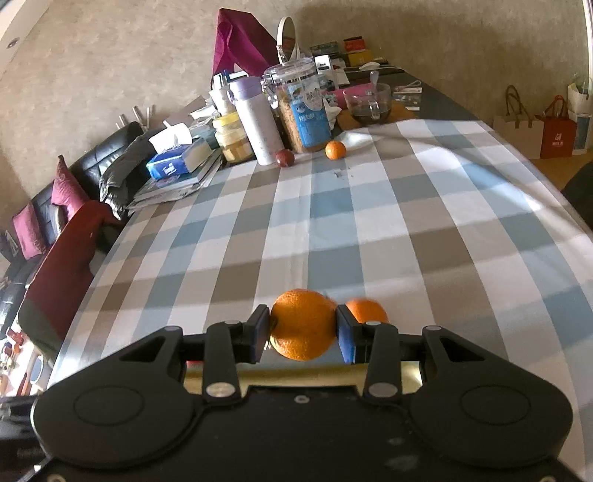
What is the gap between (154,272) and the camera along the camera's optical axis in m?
0.409

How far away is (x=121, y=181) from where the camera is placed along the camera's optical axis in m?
0.739

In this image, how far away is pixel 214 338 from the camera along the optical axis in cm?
7.8

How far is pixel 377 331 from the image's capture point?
0.086 metres

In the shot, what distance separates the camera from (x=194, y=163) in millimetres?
620

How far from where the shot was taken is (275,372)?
0.218m

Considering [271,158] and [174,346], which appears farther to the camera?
[271,158]

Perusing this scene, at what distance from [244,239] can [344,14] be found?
57.03 inches

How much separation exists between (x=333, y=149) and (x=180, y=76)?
147.8 cm

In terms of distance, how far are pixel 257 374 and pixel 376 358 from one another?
0.182 m

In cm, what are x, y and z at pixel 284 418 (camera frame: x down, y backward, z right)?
(3.6, -4.8, -0.4)

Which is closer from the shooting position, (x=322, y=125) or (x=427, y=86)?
(x=322, y=125)

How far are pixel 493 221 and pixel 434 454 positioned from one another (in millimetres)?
338

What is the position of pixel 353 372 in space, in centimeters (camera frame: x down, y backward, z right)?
(10.6, -20.7, 4.1)

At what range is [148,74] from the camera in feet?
4.351

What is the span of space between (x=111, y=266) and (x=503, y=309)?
0.642m

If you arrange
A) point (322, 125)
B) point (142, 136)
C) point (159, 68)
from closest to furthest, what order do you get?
point (322, 125)
point (142, 136)
point (159, 68)

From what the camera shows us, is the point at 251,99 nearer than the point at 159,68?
Yes

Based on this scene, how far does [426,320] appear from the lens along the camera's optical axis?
0.770 ft

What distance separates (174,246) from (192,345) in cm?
40.9

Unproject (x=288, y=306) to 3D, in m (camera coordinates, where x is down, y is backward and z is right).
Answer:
(0.030, -0.128, -0.007)

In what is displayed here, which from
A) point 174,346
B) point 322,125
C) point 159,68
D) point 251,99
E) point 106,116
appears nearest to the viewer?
point 174,346

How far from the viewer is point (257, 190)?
492 millimetres
